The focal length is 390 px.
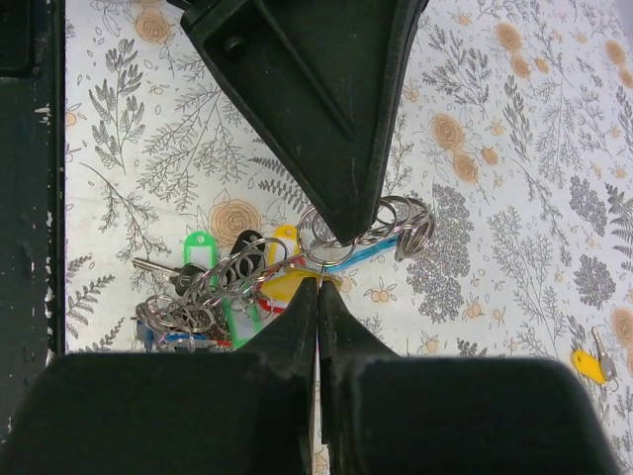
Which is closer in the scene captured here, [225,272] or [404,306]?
[225,272]

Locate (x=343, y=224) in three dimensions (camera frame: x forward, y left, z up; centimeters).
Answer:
(13.2, -0.8, 0.6)

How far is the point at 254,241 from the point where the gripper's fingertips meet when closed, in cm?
15.1

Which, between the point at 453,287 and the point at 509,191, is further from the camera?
the point at 509,191

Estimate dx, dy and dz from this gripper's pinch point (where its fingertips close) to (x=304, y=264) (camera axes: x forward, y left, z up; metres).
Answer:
(0.153, 0.012, 0.001)

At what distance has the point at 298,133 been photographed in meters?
0.124

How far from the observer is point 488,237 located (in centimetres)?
37.6

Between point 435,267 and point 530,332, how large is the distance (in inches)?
4.64

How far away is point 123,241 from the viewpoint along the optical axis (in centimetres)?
26.4

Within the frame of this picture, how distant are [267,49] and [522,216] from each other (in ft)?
1.186

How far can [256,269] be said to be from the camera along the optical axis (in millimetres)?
283

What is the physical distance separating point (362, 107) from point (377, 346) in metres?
0.072

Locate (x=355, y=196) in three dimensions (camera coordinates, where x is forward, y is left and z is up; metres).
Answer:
(0.128, -0.012, 0.015)

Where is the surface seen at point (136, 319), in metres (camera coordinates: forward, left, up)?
(0.255, 0.121, -0.051)

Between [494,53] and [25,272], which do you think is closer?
[25,272]

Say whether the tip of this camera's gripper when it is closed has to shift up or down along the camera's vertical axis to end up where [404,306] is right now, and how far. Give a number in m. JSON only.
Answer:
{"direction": "down", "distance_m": 0.036}

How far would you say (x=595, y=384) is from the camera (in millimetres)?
380

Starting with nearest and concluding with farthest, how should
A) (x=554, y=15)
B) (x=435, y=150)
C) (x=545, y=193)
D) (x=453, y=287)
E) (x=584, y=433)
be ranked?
(x=584, y=433), (x=453, y=287), (x=435, y=150), (x=545, y=193), (x=554, y=15)

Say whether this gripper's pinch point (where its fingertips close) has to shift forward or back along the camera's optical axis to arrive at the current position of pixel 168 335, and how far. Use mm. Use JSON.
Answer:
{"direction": "forward", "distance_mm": 103}

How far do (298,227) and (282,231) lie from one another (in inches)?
0.51

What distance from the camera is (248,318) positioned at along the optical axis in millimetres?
278

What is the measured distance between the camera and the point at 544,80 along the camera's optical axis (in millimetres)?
464

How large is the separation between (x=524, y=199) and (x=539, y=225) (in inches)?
1.22

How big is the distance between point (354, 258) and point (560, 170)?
289 mm

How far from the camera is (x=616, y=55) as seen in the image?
533mm

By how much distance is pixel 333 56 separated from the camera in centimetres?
11.5

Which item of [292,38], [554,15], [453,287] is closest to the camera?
[292,38]
